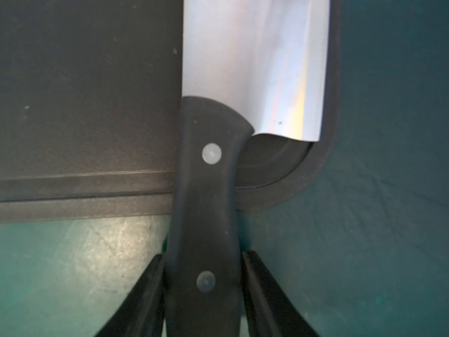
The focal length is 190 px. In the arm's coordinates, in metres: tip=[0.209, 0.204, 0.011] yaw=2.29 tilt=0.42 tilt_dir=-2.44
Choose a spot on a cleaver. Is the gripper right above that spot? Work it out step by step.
Cleaver: at (256, 45)
Where the gripper would land: (201, 270)
Error right in the picture ≈ 0.024 m
Error up in the picture ≈ 0.101 m
Picture right, in the arm's axes = (cos(yaw), sin(yaw)) = (cos(2.29), sin(2.29)) = (-0.659, 0.752)
Picture up, in the arm's axes = (-sin(yaw), cos(yaw)) = (-0.752, -0.659)
Move = error right × picture right + error up × picture up = 0.024 × (-0.659, 0.752) + 0.101 × (-0.752, -0.659) = (-0.092, -0.049) m
New position = tip + move = (0.209, 0.204) + (-0.092, -0.049) = (0.117, 0.155) m
Length of the move = √((-0.092)² + (-0.049)²) = 0.104 m
Lined up (within 0.02 m)? 0.104 ≥ 0.02, so no
